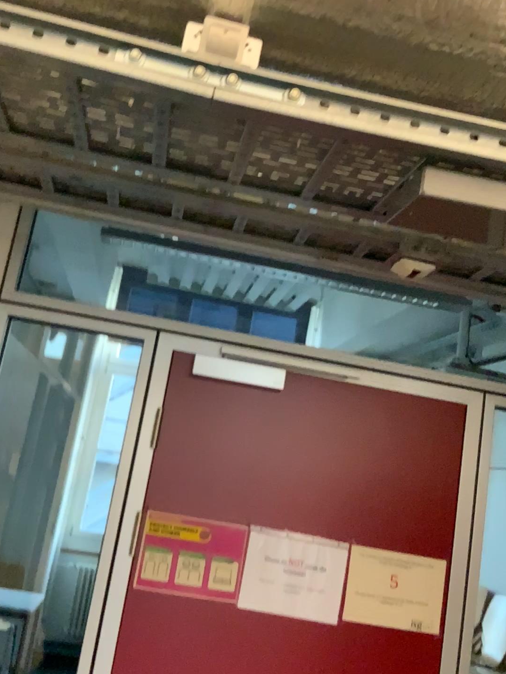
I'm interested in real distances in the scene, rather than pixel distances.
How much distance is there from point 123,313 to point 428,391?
3.27ft

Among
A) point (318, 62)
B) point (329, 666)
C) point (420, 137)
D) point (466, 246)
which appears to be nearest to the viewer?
point (420, 137)

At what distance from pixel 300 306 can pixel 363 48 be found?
2267mm

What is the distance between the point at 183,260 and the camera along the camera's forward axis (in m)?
3.45

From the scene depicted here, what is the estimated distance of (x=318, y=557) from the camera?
7.34ft

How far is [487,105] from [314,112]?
1.15 feet

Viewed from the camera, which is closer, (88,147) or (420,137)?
(420,137)

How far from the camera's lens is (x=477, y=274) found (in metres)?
1.74

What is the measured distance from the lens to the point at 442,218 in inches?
51.7

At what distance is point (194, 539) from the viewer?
220cm

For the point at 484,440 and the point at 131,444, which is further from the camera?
the point at 484,440

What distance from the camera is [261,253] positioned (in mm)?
1895

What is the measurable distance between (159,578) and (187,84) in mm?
1494

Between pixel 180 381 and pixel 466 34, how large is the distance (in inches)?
53.3

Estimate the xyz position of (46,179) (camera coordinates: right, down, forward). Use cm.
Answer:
(-47, -36, 170)

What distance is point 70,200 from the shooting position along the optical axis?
1807 mm

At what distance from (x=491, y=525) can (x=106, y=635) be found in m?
3.51

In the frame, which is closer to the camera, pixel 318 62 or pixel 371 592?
pixel 318 62

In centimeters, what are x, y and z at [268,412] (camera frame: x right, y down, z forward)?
(5, 23, 229)

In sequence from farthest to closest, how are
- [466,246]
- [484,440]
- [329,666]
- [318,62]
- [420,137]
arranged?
[484,440]
[329,666]
[466,246]
[318,62]
[420,137]

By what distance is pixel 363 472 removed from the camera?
2304 millimetres

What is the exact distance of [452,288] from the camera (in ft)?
6.06

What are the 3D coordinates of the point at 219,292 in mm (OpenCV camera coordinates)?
(-154, -204, 3442)
